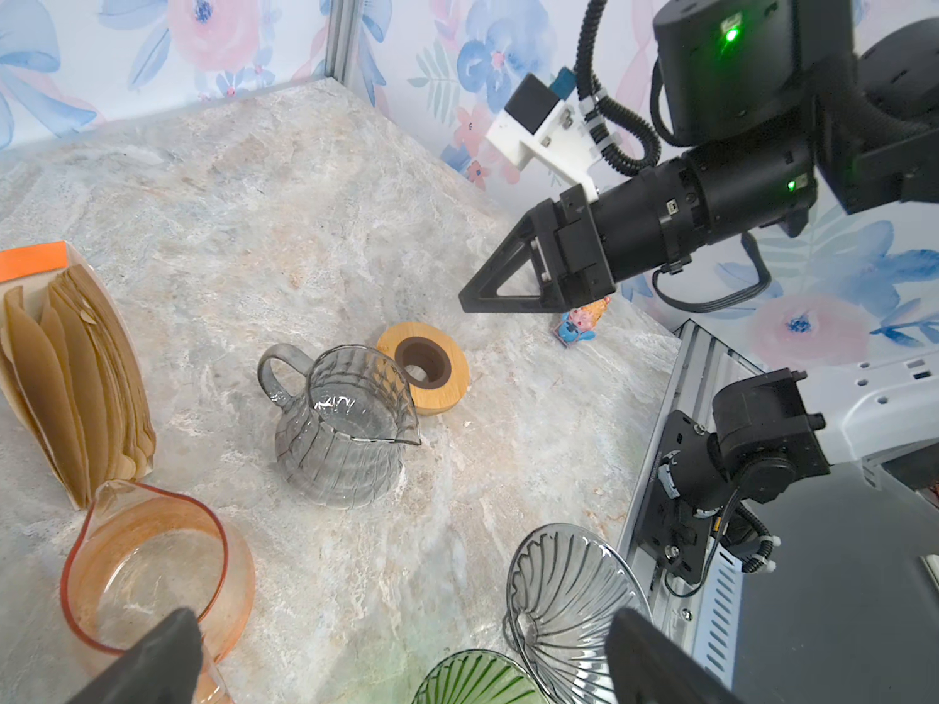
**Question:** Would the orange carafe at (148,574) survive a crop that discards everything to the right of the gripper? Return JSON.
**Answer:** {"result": "yes"}

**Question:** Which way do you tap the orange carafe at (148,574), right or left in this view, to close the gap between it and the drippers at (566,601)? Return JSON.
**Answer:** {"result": "right"}

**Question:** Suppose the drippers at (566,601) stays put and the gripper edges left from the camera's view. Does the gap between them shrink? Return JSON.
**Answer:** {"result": "no"}

